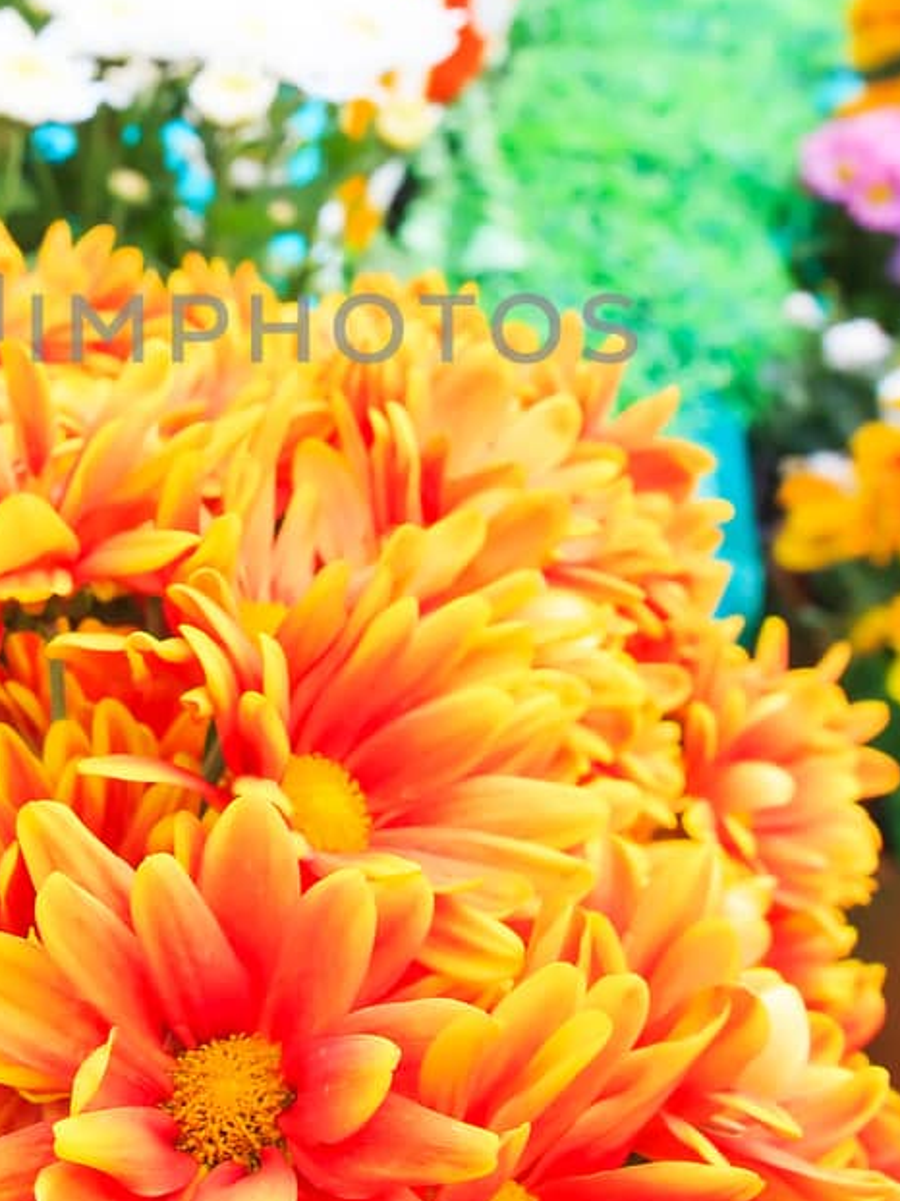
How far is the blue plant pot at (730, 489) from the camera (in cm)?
213.5
